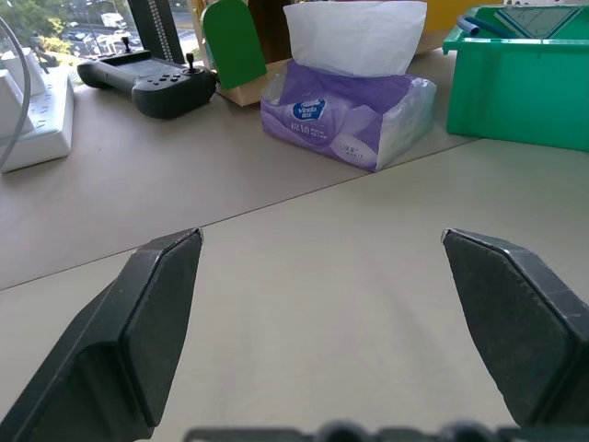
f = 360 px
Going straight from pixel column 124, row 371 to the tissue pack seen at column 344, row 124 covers 25.1 cm.
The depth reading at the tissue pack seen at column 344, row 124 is 28.1 cm.
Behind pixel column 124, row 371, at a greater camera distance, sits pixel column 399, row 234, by 16.9 cm.
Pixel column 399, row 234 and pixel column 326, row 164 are 10.1 cm apart.
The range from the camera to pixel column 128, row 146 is 38.5 cm.
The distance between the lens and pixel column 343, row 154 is 29.1 cm.
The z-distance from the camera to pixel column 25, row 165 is 36.6 cm.
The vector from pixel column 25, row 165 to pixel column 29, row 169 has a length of 0.6 cm.
